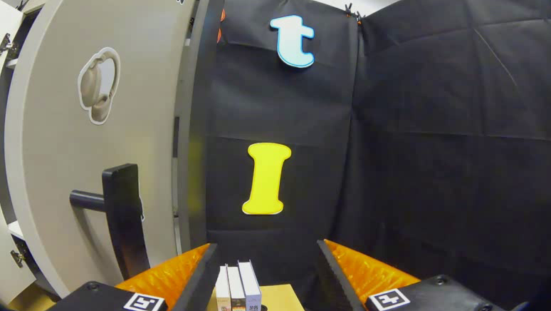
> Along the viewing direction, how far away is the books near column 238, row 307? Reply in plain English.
That's 400 millimeters.
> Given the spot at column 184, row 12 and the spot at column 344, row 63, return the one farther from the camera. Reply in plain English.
The spot at column 344, row 63 is further.
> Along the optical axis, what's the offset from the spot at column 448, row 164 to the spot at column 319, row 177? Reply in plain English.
420 millimeters, approximately.
